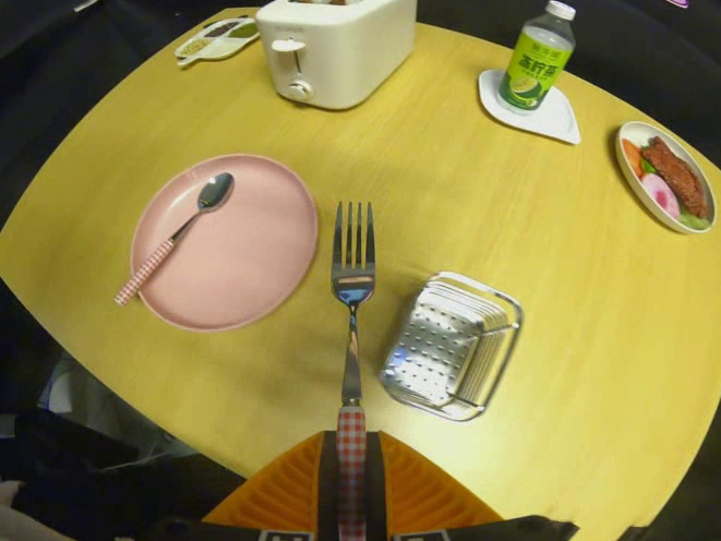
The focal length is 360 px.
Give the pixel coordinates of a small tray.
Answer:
(216, 40)

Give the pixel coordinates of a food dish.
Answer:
[665, 179]

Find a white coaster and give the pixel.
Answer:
(556, 117)

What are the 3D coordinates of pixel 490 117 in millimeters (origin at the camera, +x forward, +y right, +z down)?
(417, 172, -239)

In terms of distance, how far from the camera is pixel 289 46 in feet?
0.97

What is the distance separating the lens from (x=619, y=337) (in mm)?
317

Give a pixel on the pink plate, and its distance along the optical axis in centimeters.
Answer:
(245,264), 35.3 centimeters

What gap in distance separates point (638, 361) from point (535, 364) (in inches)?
5.79

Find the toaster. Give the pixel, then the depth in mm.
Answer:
(336,40), 287 mm

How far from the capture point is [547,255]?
13.77 inches

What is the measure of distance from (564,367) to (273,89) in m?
0.54

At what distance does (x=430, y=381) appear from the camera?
0.31m

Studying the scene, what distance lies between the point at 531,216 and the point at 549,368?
0.621 ft

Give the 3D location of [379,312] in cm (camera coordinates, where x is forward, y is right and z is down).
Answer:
(33.9, 1.8, 4.6)

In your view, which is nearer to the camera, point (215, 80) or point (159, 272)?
point (159, 272)

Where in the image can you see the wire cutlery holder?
(454, 345)

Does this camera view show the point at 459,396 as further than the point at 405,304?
No

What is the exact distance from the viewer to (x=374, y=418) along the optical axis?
303 mm

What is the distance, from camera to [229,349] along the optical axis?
1.089 feet

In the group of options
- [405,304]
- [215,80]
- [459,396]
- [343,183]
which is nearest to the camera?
[459,396]

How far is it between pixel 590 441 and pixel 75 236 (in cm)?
70.5

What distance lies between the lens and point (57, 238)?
0.38 metres

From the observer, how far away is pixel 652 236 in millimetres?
352
